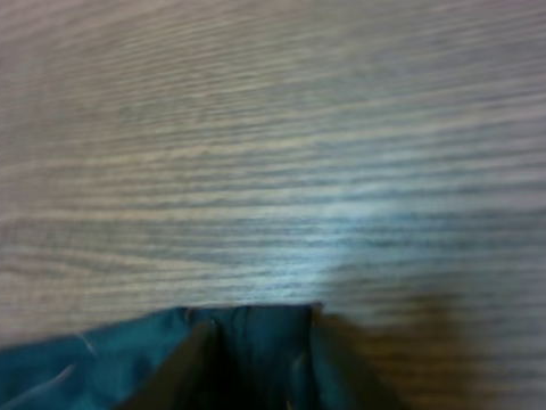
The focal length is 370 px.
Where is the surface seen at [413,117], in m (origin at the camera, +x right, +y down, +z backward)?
(0.042, -0.026, -0.112)

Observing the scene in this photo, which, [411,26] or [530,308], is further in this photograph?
[411,26]

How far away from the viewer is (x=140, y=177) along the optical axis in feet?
0.422

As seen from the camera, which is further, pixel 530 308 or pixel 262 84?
pixel 262 84

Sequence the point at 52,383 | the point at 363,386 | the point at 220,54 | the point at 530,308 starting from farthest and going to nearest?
the point at 220,54, the point at 52,383, the point at 530,308, the point at 363,386

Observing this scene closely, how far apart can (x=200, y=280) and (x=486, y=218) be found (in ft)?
0.270

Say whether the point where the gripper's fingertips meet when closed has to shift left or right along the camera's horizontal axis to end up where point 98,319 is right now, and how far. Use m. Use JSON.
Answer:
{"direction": "left", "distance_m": 0.053}

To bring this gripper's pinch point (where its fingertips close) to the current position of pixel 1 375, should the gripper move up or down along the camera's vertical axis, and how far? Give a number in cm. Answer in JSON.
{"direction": "down", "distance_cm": 2.2}

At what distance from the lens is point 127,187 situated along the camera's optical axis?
12.9 centimetres

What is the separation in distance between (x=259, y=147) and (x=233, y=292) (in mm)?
47

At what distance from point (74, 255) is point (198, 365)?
0.271 ft

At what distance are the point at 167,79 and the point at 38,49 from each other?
0.073 meters

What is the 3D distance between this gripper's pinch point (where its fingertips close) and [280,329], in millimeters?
7

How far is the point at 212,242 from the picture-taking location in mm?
116

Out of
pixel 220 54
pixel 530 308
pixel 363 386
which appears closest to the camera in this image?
pixel 363 386

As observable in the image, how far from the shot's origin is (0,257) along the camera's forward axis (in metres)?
0.133

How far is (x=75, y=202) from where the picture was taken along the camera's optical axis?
5.21 inches

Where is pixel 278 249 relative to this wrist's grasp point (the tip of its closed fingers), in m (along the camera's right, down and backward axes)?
(0.005, -0.021, -0.015)

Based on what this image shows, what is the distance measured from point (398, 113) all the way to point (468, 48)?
29 mm

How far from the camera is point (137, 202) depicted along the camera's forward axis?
0.126m

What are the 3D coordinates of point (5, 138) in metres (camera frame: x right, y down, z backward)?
(-0.113, -0.028, -0.150)

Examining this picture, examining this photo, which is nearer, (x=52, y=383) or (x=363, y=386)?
(x=363, y=386)

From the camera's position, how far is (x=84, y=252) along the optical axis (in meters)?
0.125

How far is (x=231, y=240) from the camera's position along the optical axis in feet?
0.374

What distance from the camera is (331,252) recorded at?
10.6 centimetres

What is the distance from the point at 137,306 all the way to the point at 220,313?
1.13 inches

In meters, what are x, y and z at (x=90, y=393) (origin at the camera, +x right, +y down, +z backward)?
(-0.055, 0.057, -0.109)
